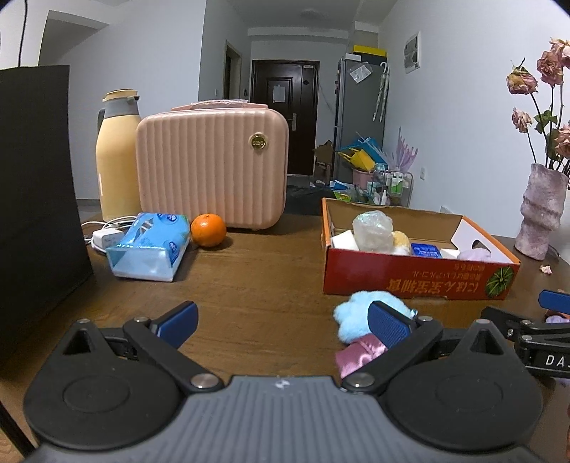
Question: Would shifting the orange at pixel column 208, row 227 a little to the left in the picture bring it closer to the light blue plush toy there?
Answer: no

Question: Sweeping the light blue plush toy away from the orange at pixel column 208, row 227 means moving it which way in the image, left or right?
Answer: right

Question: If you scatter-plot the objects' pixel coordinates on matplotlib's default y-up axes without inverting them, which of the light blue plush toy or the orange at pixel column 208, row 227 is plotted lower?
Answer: the orange

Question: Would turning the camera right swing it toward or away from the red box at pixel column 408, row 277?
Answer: toward

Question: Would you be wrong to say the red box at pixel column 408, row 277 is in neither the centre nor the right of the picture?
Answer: yes

